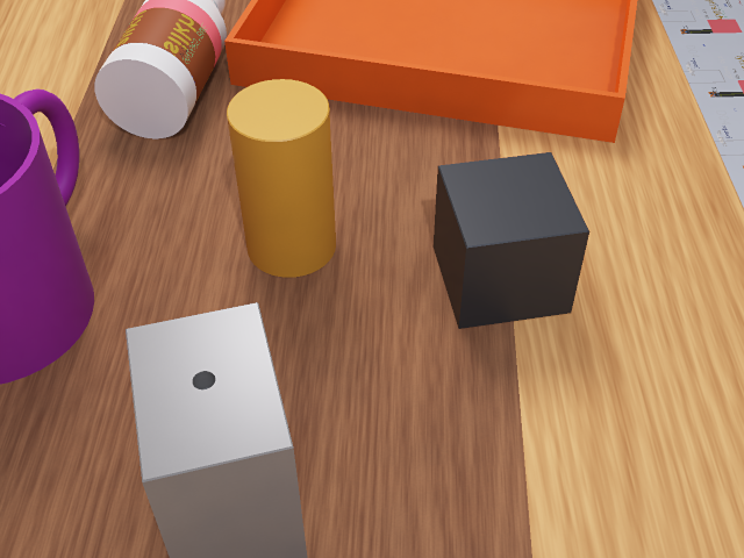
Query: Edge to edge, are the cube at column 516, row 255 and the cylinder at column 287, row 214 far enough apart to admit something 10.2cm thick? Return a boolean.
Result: False
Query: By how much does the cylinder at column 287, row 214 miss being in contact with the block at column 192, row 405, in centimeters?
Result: 8.1cm.
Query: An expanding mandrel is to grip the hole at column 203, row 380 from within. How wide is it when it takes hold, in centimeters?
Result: 0.8cm.
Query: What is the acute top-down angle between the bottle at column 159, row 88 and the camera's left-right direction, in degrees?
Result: 80°.
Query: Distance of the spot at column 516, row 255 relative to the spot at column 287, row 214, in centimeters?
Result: 10.0cm.
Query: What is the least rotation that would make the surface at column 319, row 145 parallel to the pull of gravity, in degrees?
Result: 0°.
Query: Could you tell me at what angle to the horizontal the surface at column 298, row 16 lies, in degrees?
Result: 0°.
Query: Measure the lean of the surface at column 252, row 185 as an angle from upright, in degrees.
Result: 0°.
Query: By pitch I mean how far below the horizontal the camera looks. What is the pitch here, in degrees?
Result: 47°.
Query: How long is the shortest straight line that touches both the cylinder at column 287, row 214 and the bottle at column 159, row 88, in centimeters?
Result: 7.5cm.
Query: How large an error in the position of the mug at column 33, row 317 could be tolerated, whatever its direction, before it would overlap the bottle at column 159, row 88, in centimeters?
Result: 5.4cm.
